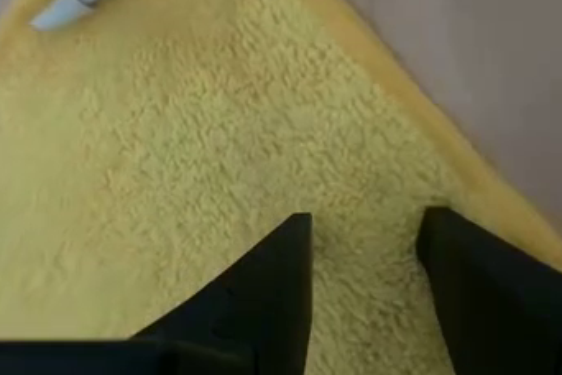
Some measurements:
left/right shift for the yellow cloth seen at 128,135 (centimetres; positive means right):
-5.6
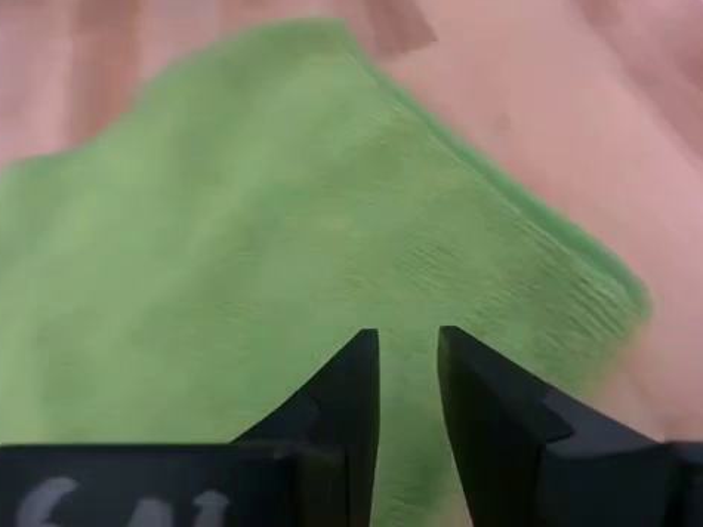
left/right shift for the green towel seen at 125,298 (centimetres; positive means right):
-8.9
